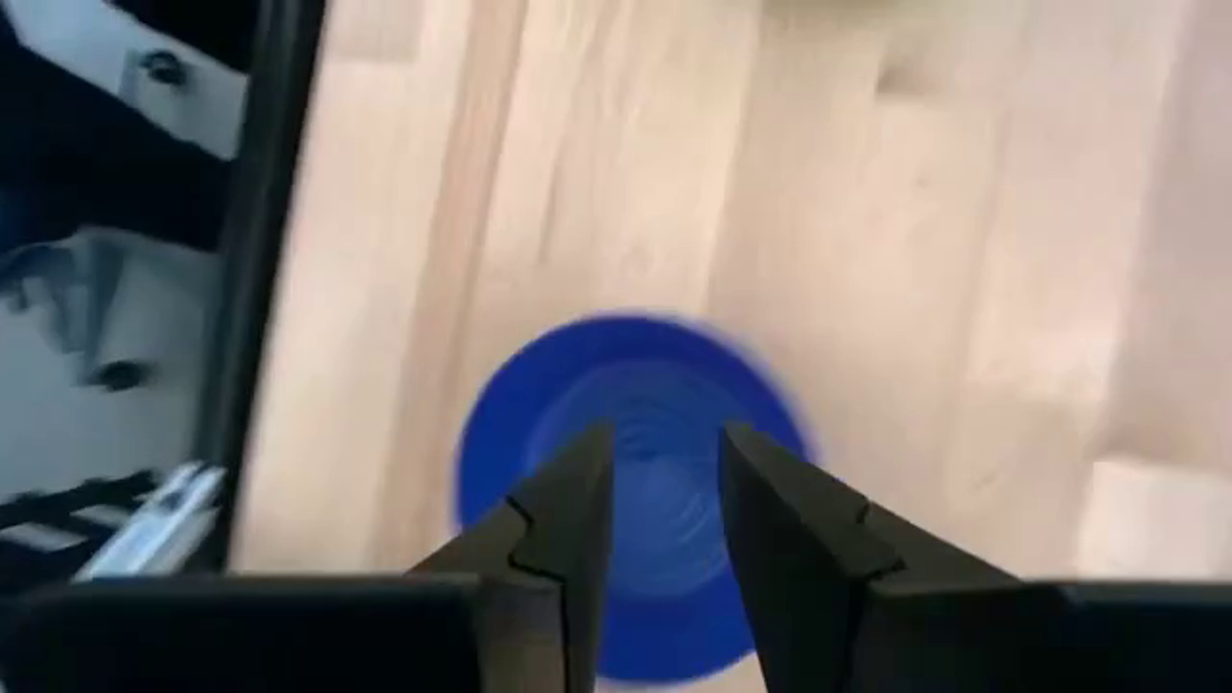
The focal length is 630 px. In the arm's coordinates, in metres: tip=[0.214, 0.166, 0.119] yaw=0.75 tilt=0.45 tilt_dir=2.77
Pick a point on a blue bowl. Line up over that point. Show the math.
Blue bowl: at (636, 484)
Spot straight below the gripper: (710, 413)
Offset right in the image ≈ -0.027 m
Offset up in the image ≈ -0.026 m
Image right, in the arm's axes = (cos(yaw), sin(yaw)) = (cos(0.75), sin(0.75)) = (0.732, 0.682)
Image up, in the arm's axes = (-sin(yaw), cos(yaw)) = (-0.682, 0.732)
Move = offset right × image right + offset up × image up = -0.027 × (0.732, 0.682) + (-0.026) × (-0.682, 0.732) = (-0.002, -0.037) m
New position = tip + move = (0.214, 0.166) + (-0.002, -0.037) = (0.212, 0.129) m
Distance to move = √((-0.002)² + (-0.037)²) = 0.037 m
Lined up already (within 0.02 m)? 0.037 ≥ 0.02, so no
